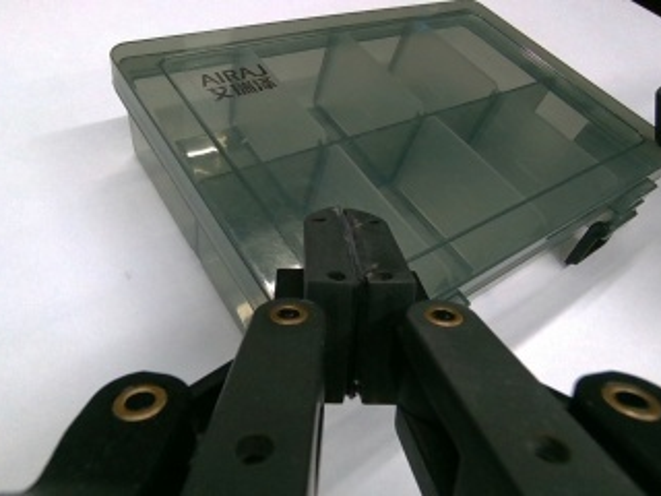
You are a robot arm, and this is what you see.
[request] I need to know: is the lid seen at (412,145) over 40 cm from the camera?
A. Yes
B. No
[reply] B.
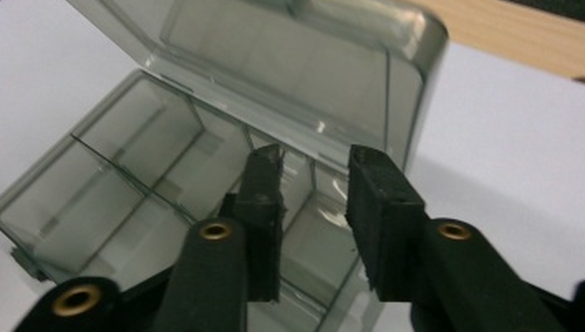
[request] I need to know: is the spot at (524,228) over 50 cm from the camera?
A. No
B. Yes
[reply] A.
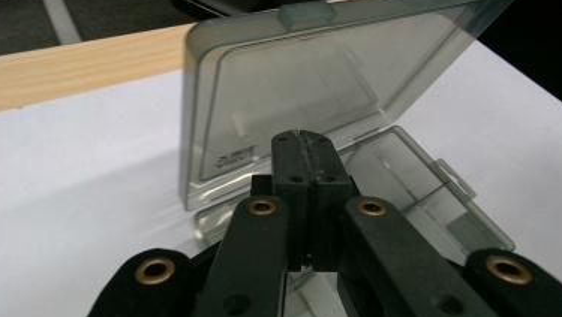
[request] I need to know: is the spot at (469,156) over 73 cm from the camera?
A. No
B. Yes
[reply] A.
